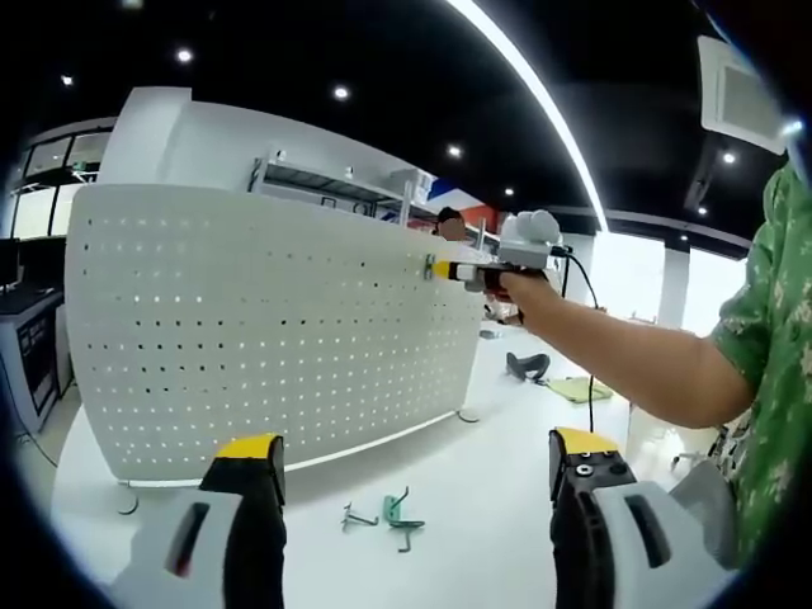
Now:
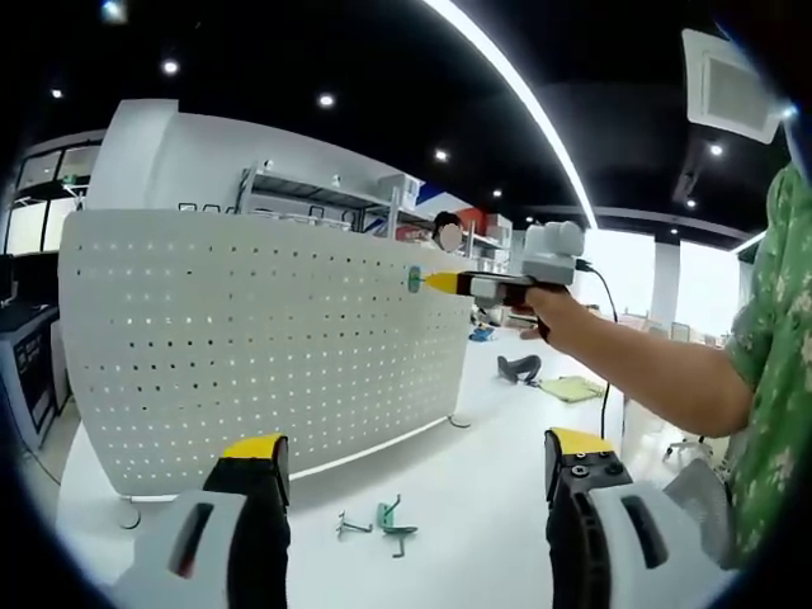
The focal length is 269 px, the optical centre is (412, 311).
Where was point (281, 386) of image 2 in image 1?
[290, 371]
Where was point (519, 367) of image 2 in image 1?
[528, 365]
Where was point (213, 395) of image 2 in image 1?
[220, 378]
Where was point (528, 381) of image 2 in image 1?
[536, 379]
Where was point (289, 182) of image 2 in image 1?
[302, 172]
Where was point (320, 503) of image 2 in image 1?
[326, 493]
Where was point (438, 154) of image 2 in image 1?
[451, 150]
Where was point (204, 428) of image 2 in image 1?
[209, 412]
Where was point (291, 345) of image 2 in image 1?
[303, 330]
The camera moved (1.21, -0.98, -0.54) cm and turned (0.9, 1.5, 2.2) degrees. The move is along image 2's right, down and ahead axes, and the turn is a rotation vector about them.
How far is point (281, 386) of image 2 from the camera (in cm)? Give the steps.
In image 1: (290, 371)
Lens distortion: too large to triangulate
Depth ≈ 30.7 cm
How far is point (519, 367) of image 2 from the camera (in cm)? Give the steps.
In image 1: (528, 365)
Lens distortion: too large to triangulate
Depth ≈ 92.5 cm
